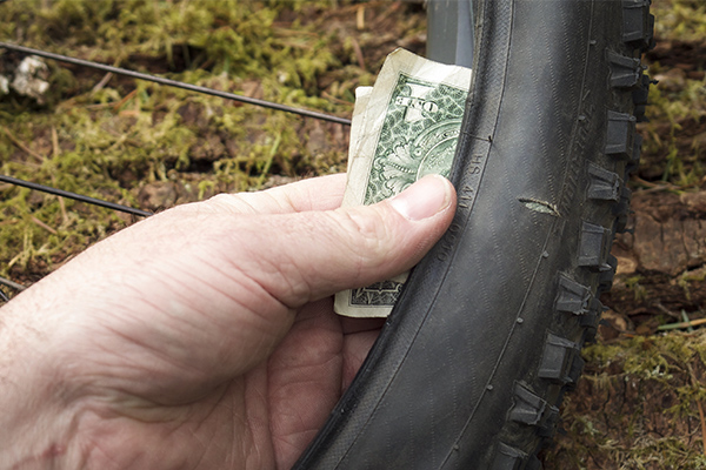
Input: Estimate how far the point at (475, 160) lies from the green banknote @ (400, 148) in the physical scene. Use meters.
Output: 0.027 m
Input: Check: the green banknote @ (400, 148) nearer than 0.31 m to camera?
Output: yes
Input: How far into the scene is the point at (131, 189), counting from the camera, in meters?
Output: 0.254 m
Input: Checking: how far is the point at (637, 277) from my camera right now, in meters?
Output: 0.223 m
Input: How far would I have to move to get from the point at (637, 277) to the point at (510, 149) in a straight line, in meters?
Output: 0.075 m
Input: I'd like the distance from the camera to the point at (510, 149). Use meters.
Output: 0.172 m
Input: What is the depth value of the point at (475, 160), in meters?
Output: 0.173 m
